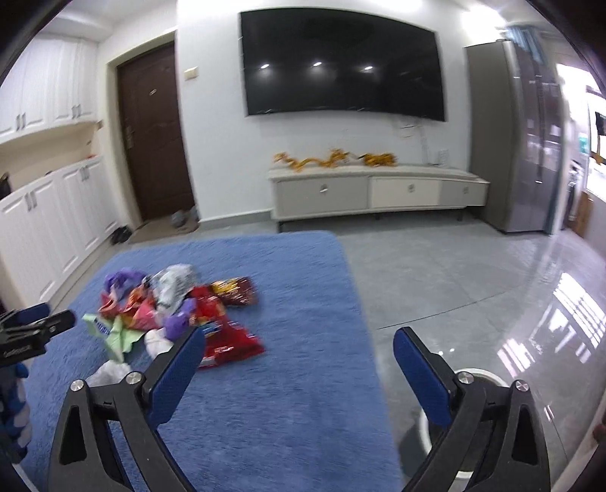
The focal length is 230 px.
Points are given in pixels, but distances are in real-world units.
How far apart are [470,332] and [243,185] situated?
1687 mm

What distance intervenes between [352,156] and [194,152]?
1163 millimetres

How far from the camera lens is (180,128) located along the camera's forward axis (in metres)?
1.814

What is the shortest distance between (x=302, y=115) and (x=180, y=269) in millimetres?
1504

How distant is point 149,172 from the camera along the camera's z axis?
199.1cm

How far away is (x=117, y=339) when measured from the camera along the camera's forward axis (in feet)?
0.739

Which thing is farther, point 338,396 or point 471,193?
point 471,193

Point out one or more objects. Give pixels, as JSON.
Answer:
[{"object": "white bin", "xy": [481, 379]}]

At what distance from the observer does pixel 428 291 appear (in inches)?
38.85

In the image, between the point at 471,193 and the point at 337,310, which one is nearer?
the point at 337,310

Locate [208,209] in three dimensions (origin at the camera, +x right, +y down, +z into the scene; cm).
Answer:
(-72.0, -43.3, 172.4)

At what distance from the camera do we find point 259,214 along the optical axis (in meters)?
1.780

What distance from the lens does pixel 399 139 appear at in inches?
60.43

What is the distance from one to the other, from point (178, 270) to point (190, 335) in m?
0.287

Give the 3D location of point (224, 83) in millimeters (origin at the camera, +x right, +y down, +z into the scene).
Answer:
(-526, -1262, 1202)

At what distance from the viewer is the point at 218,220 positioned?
176.9cm

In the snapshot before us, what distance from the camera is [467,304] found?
877 mm

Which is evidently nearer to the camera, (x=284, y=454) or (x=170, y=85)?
(x=284, y=454)
